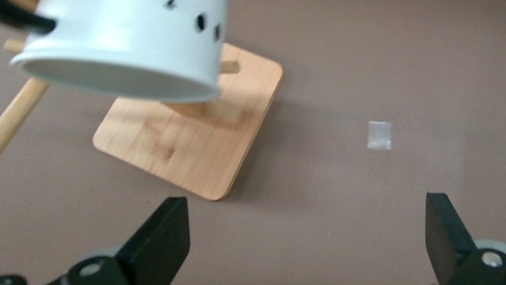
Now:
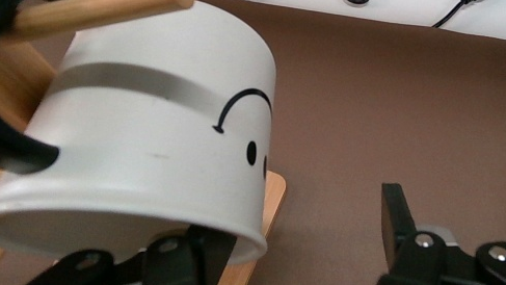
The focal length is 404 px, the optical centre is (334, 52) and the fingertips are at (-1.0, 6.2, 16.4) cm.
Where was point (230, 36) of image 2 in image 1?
out of view
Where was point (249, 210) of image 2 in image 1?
[199, 63]
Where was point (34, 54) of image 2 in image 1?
out of view
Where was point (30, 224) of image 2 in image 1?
[54, 68]
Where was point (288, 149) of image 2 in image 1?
[285, 41]
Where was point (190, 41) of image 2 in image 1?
out of view
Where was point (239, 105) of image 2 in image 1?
out of view
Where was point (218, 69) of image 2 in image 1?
out of view
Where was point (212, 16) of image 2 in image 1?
out of view
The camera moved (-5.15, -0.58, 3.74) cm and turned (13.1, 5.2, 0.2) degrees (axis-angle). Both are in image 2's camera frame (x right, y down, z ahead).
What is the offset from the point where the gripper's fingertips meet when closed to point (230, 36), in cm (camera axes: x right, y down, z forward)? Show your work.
Same point in image 1: out of view, so can't triangulate
Estimated depth ≈ 15.9 cm
Right of the camera = (x - centre x) × depth / focal length = (230 - 334) × 15.9 / 404 = -4.1 cm
Down from the camera = (y - centre y) × depth / focal length = (36 - 52) × 15.9 / 404 = -0.6 cm
From the fingertips = (right, down, depth) - fingertips = (-4.1, -0.6, 15.9) - (-1.0, 6.2, 16.4) = (-3.1, -6.8, -0.5) cm
Between the fingers? no
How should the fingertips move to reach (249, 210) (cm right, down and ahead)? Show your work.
Same point in image 1: (199, 63)
Lens distortion: small
With the camera's turn undone = (199, 63) rotated by (-13.1, -5.2, -0.2) degrees = (151, 160)
Parallax in x = 151 - 249 = -98 px
Pixels from centre = 151 - 334 = -183 px
Depth = (focal length × move right - pixels from centre × move ahead) / parallax = (404 × (-5.15) - (-183) × 3.74) / (-98) = (-2080.6 - (-684.42)) / (-98) = -1396.18 / (-98) = 14.2 cm
Right of the camera = (x - centre x) × depth / focal length = (249 - 334) × 14.2 / 404 = -3.0 cm
Down from the camera = (y - centre y) × depth / focal length = (210 - 52) × 14.2 / 404 = 5.6 cm
From the fingertips = (right, down, depth) - fingertips = (-3.0, 5.6, 14.2) - (-1.0, 6.2, 16.4) = (-2.0, -0.6, -2.2) cm
Between the fingers? yes
